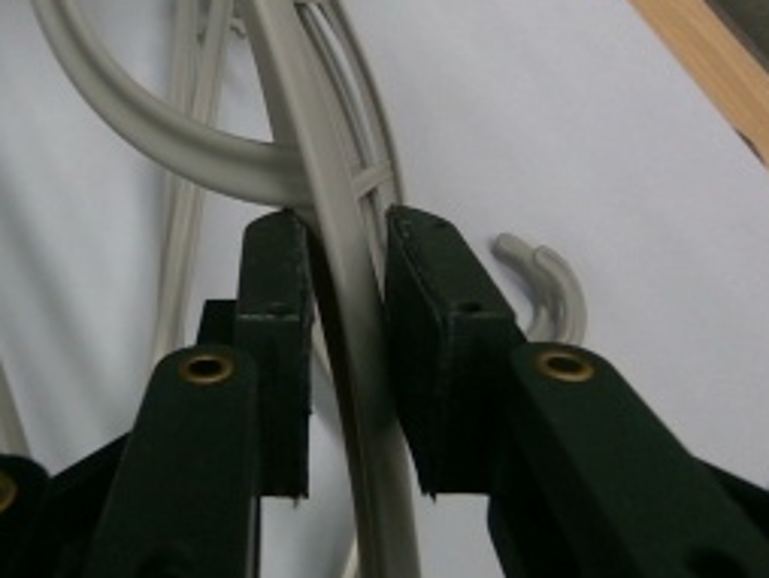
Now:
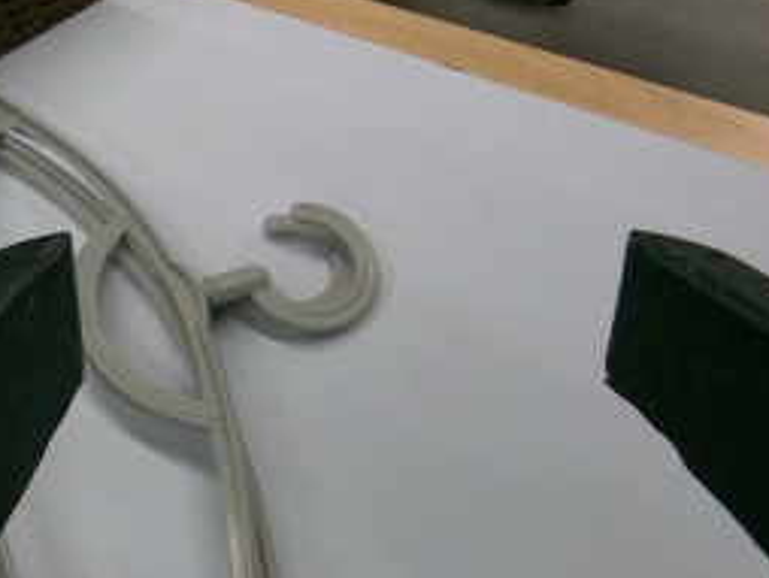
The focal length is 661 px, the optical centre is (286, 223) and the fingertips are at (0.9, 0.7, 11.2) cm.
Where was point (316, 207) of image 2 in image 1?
[558, 260]
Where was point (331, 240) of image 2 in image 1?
[548, 292]
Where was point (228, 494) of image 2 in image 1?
[362, 482]
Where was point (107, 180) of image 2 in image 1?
[382, 116]
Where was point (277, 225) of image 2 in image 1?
[509, 248]
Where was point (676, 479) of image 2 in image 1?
out of view
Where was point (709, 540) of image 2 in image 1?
out of view
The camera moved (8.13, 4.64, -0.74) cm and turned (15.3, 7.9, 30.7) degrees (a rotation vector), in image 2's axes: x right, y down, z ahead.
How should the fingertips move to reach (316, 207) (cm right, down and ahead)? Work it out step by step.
Same point in image 1: (558, 260)
Lens distortion: small
Corrected for the turn = (558, 260) rotated by (-15.3, -7.9, -30.7) degrees = (492, 309)
Disparity in x = 492 − 316 = 176 px
Pixels from centre = 492 − 286 = 206 px
Depth = (focal length × move right − pixels from centre × move ahead) ÷ disparity = (661 × 8.13 − 206 × (-0.74)) ÷ 176 = (5373.93 − (-152.44)) ÷ 176 = 5526.37 ÷ 176 = 31.4 cm
Right of the camera = (x − centre x) × depth ÷ focal length = (316 − 286) × 31.4 ÷ 661 = 1.4 cm
Down from the camera = (y − centre y) × depth ÷ focal length = (207 − 223) × 31.4 ÷ 661 = -0.8 cm
From the fingertips = (right, down, depth) − fingertips = (1.4, -0.8, 31.4) − (0.9, 0.7, 11.2) = (0.5, -1.5, 20.2) cm
Would closing now pinch that exact spot? no
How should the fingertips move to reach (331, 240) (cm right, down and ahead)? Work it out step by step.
Same point in image 1: (548, 292)
Lens distortion: small
Corrected for the turn = (548, 292) rotated by (-15.3, -7.9, -30.7) degrees = (503, 341)
Disparity in x = 503 − 331 = 172 px
Pixels from centre = 503 − 286 = 217 px
Depth = (focal length × move right − pixels from centre × move ahead) ÷ disparity = (661 × 8.13 − 217 × (-0.74)) ÷ 172 = (5373.93 − (-160.58)) ÷ 172 = 5534.51 ÷ 172 = 32.2 cm
Right of the camera = (x − centre x) × depth ÷ focal length = (331 − 286) × 32.2 ÷ 661 = 2.2 cm
Down from the camera = (y − centre y) × depth ÷ focal length = (240 − 223) × 32.2 ÷ 661 = 0.8 cm
From the fingertips = (right, down, depth) − fingertips = (2.2, 0.8, 32.2) − (0.9, 0.7, 11.2) = (1.3, 0.1, 21.0) cm
Would closing now pinch that exact spot? no
